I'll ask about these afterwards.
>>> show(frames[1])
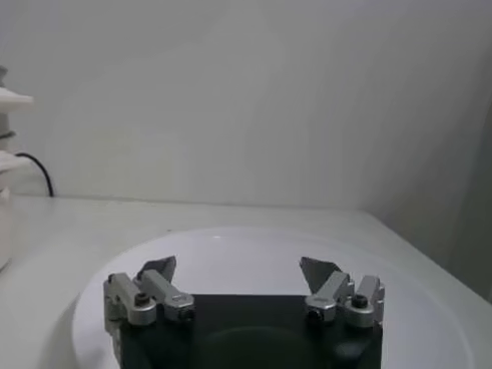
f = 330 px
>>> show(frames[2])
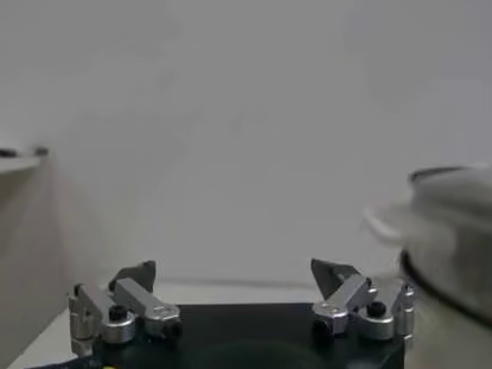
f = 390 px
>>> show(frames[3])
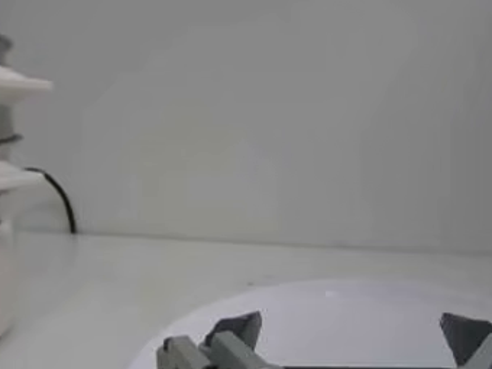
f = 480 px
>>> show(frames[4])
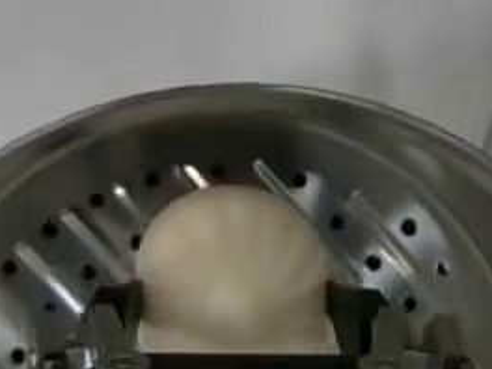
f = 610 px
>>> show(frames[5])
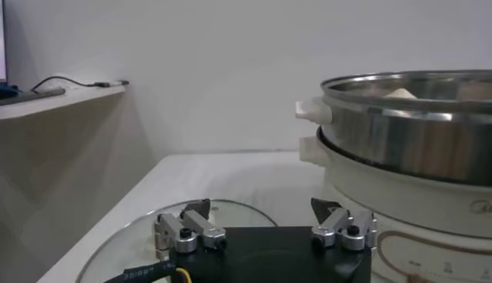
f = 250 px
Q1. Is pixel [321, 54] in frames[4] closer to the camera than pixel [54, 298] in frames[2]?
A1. Yes.

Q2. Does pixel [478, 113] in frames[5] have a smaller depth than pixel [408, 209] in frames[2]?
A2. Yes.

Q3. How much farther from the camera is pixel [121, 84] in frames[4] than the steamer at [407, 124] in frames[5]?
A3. 167 millimetres.

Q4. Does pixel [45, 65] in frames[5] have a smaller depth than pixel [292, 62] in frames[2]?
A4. No.

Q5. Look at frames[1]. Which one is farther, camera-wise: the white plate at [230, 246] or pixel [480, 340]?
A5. The white plate at [230, 246].

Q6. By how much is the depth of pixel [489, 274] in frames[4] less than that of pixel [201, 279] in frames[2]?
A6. 377 millimetres.

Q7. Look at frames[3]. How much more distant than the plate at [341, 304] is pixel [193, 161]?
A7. About 230 millimetres.

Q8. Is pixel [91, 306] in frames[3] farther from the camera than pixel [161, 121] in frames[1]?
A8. No.

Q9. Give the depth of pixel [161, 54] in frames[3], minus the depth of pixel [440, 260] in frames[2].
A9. 354 millimetres.

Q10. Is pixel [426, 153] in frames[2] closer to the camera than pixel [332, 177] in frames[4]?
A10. No.

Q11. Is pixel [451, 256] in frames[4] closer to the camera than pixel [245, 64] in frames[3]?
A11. Yes.

